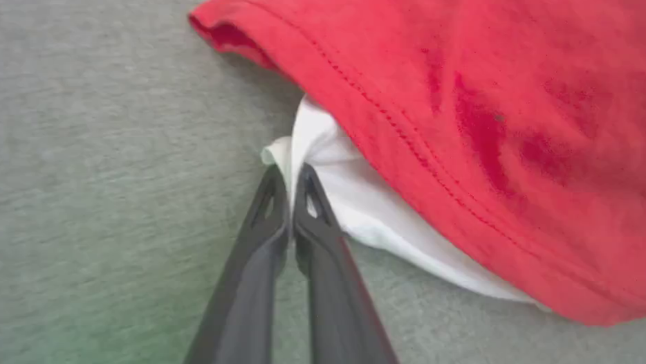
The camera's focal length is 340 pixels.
- depth to point (36,29): 9 cm
- the white sleeve @ (376,219) range from camera: 11 cm
- point (447,32) depth from viewpoint: 13 cm
- point (396,239) camera distance: 11 cm
- depth reading for point (608,288): 14 cm
- point (510,83)/point (167,327) closer to camera: point (167,327)
- camera depth of point (373,256): 12 cm
- 3D dist point (447,32) to the white sleeve @ (376,219): 8 cm
